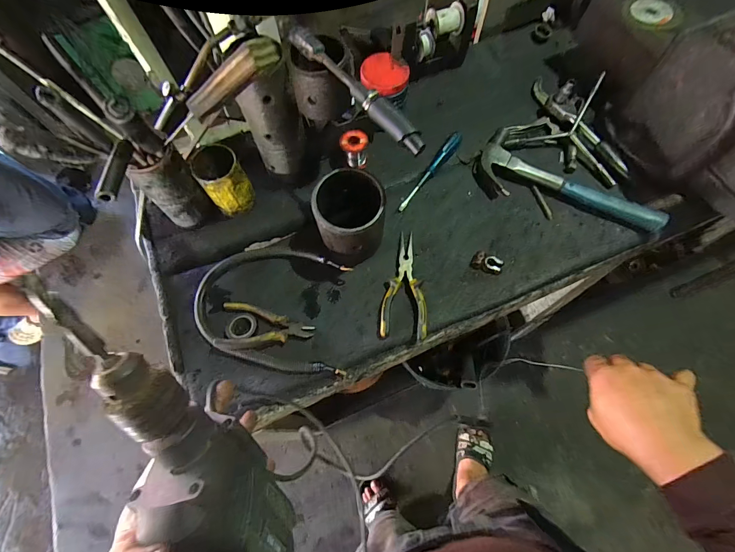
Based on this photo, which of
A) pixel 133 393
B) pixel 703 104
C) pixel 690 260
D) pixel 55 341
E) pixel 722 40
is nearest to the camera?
pixel 133 393

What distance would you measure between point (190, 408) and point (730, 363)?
187.3 centimetres

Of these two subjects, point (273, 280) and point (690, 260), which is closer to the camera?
point (273, 280)

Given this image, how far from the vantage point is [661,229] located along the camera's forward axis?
56.7cm

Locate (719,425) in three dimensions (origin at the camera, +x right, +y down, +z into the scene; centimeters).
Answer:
(141.4, 60.2, 138.4)

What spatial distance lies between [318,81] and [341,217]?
208 mm

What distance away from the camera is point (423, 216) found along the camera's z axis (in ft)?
2.065

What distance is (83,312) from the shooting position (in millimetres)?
1381

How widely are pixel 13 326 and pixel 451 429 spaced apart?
1813 mm

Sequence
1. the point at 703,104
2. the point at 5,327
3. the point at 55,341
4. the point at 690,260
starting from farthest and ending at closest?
the point at 5,327 → the point at 55,341 → the point at 690,260 → the point at 703,104

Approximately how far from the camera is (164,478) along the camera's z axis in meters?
0.242

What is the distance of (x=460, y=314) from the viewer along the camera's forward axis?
1.936 feet

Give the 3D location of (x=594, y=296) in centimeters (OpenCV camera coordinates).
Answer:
(81.3, 7.4, 123.3)

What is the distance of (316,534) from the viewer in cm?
110.1

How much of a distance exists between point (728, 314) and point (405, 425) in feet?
4.217

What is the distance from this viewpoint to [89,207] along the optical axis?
139.1cm

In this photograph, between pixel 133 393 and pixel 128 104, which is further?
pixel 128 104

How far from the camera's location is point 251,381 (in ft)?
1.775

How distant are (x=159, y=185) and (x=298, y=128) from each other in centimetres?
23.1

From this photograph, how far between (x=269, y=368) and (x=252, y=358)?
1.22 inches

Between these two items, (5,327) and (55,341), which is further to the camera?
(5,327)

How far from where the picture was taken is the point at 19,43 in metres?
1.333

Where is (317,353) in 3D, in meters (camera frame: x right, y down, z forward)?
(-0.081, 0.126, 0.556)
